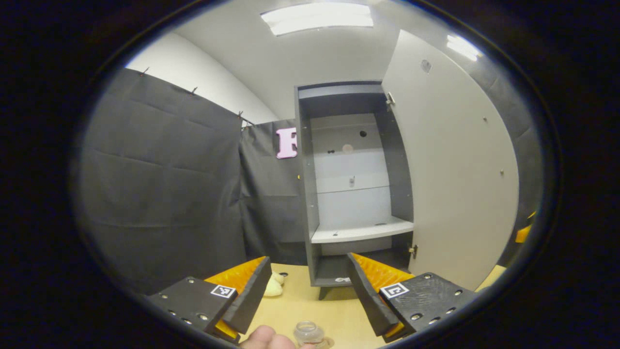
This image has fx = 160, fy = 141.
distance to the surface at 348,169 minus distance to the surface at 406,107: 41.7 centimetres
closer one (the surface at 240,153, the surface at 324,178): The surface at 324,178
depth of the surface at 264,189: 130.4 centimetres
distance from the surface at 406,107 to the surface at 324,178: 57.9 centimetres
